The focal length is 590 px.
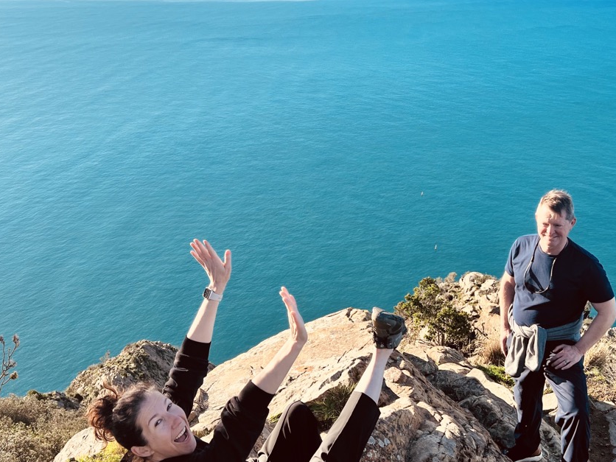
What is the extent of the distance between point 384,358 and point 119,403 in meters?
1.94

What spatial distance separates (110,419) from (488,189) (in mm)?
72428

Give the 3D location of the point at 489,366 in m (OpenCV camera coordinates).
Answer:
(3.12, 2.34, 10.39)

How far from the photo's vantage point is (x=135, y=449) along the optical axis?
353 centimetres

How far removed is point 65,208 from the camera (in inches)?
2682

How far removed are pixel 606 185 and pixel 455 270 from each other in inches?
1084

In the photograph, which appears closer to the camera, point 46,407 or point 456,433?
point 456,433

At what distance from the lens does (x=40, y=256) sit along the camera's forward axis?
196 feet

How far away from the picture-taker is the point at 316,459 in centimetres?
423

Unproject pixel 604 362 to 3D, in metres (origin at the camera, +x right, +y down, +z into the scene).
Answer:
(6.92, 3.09, 14.23)

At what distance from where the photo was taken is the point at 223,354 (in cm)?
4498

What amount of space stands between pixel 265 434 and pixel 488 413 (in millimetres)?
2991

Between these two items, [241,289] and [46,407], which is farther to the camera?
[241,289]

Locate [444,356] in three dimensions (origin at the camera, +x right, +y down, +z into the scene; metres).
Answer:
(2.22, 2.05, 9.79)

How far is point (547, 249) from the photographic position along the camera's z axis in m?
5.65

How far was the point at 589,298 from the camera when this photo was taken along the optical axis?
5.68 metres

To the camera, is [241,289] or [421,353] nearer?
[421,353]

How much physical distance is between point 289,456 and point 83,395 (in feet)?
50.2

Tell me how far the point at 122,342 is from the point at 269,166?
35943 millimetres

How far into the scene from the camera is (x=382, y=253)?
58.9 metres

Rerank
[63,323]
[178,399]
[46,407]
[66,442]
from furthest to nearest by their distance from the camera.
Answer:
1. [63,323]
2. [46,407]
3. [66,442]
4. [178,399]

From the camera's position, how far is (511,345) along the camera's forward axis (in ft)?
20.4

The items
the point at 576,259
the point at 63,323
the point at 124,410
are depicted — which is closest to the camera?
the point at 124,410
